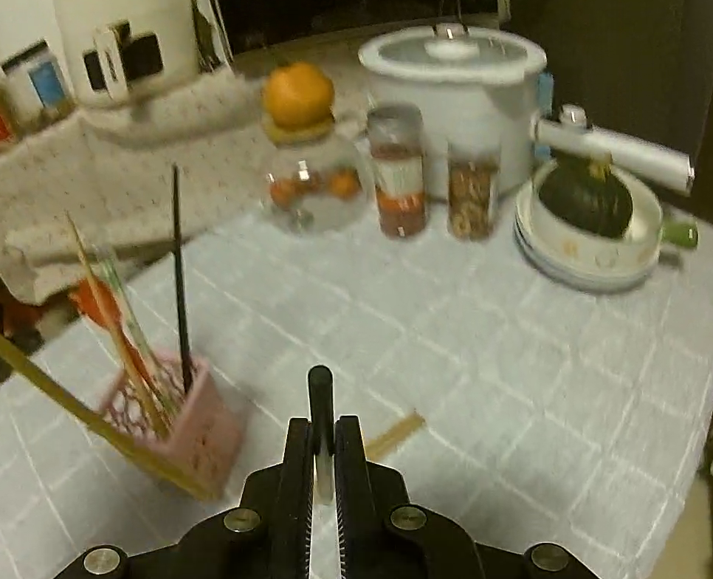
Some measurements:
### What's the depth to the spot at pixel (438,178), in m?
0.525

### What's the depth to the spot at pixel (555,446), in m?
0.327

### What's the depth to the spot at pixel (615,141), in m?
0.454

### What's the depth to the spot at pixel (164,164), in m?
0.711

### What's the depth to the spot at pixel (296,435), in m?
0.109

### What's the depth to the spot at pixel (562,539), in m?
0.272

